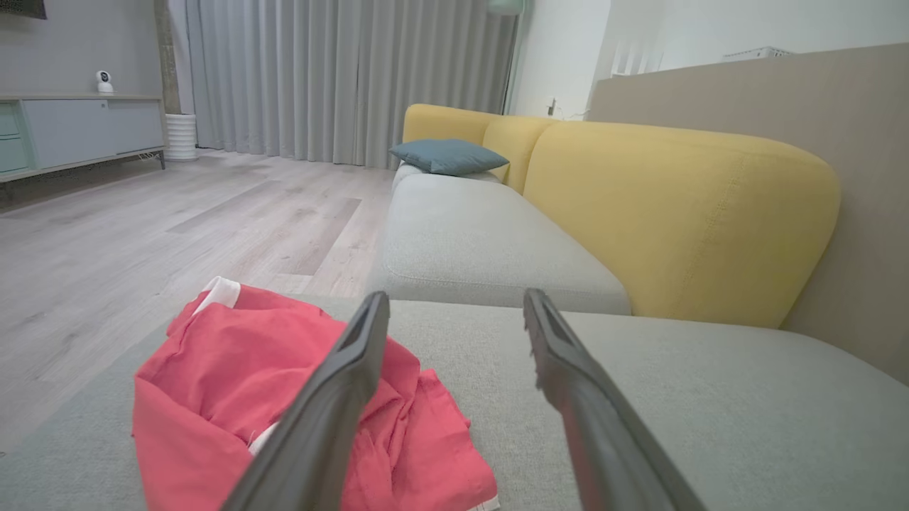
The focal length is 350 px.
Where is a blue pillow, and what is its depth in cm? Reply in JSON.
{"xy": [449, 157], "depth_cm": 171.3}
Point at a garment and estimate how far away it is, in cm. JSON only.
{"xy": [247, 345], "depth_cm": 25.4}
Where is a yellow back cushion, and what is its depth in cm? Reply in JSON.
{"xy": [699, 210], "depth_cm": 65.0}
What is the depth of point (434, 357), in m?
0.386
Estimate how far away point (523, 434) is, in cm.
30.3
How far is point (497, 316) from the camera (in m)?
0.501
